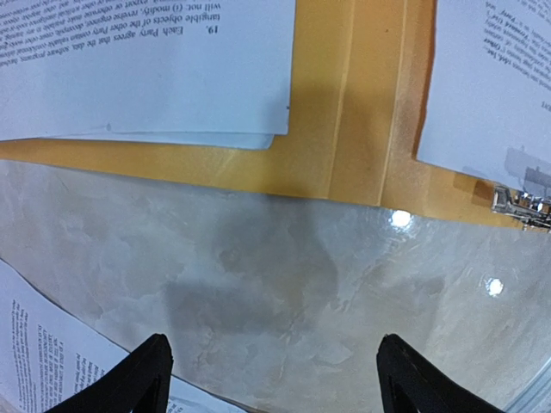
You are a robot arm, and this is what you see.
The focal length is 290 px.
<question>What is the true 3D distance from the spot at pixel <237, 297> to the folder at <362, 120>? [inches] Leave out the unit.</question>
<answer>3.4</answer>
<question>Depth comparison between the folder at <362, 120> and the spot at pixel <250, 352>: which is farther?</question>
<answer>spot at pixel <250, 352></answer>
<question>Checking: how far is the spot at pixel <69, 138> from my camera right now? [inches] Leave out the unit.</question>
<answer>3.8</answer>
<question>How far is the spot at pixel <427, 364> from where the picture was taken? [inches] Leave out the unit.</question>
<answer>2.7</answer>
<question>Compared to the spot at pixel <120, 21>, how much farther from the lens is the spot at pixel <92, 260>? [inches] Leave out the unit.</question>
<answer>1.4</answer>
